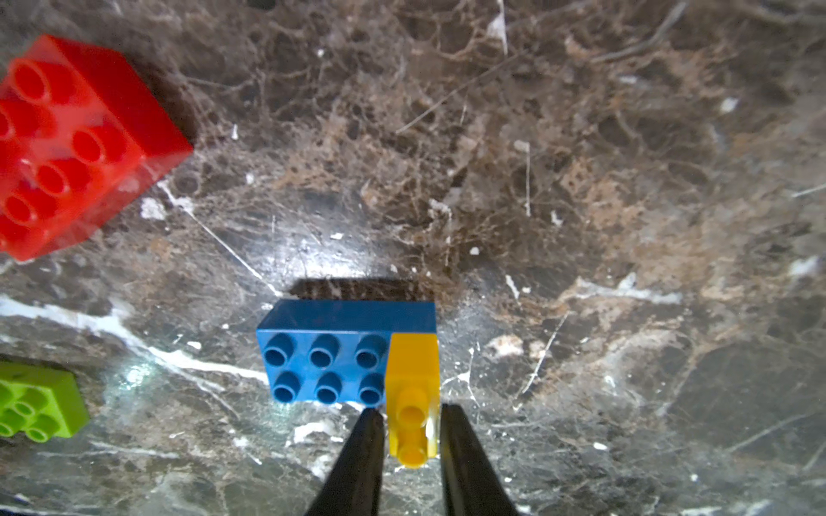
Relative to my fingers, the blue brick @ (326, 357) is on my left.
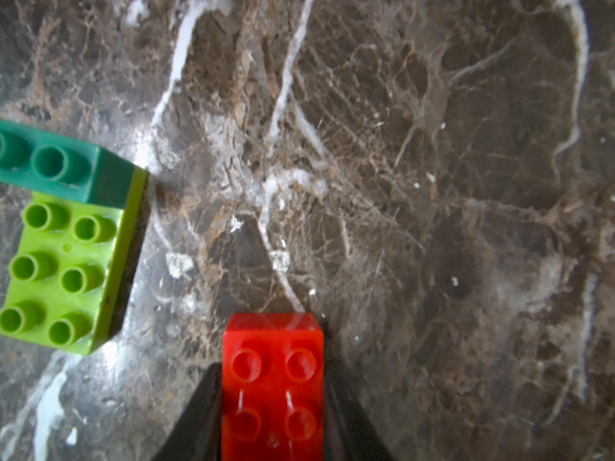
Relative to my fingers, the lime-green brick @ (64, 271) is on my left.
